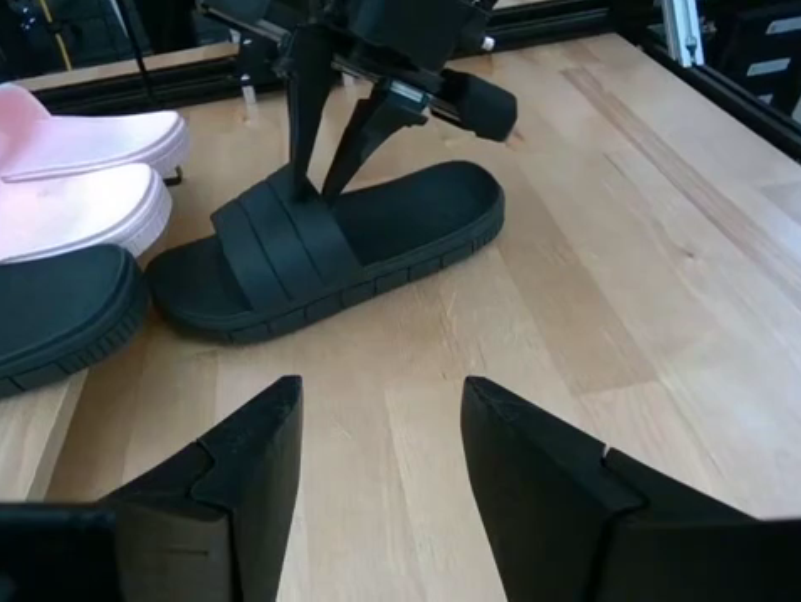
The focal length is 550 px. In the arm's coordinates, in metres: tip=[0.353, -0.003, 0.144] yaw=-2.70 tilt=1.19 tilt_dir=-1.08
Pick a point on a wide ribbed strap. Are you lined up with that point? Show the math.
Wide ribbed strap: pixel (282, 241)
Going straight down, the gripper lands: below the picture
Gap right in the picture ≈ -0.053 m
Gap up in the picture ≈ 0.189 m
Picture right, in the arm's axes = (cos(yaw), sin(yaw)) = (cos(-2.70), sin(-2.70)) = (-0.904, -0.427)
Picture up, in the arm's axes = (-sin(yaw), cos(yaw)) = (0.427, -0.904)
Move = gap right × picture right + gap up × picture up = -0.053 × (-0.904, -0.427) + 0.189 × (0.427, -0.904) = (0.129, -0.148) m
Target = tip + move = (0.353, -0.003) + (0.129, -0.148) = (0.482, -0.151) m
Length of the move = √(0.129² + (-0.148)²) = 0.196 m
Lined up (within 0.02 m)? 0.196 ≥ 0.02, so no
